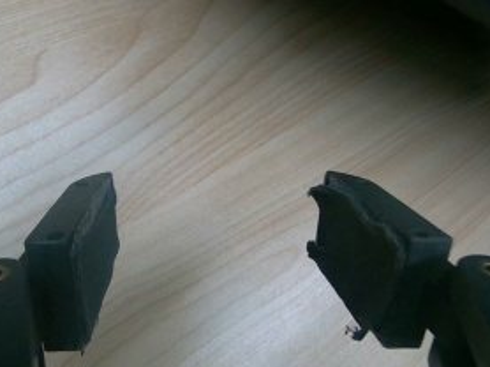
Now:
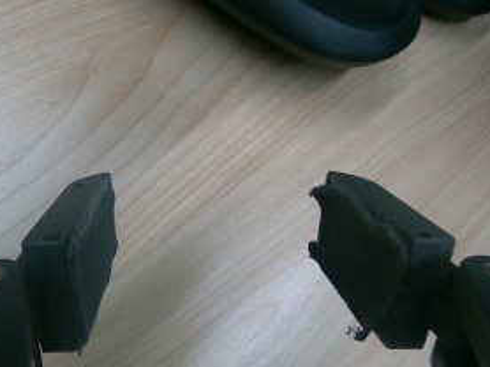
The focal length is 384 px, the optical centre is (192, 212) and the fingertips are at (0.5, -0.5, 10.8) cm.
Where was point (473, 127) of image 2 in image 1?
[489, 118]
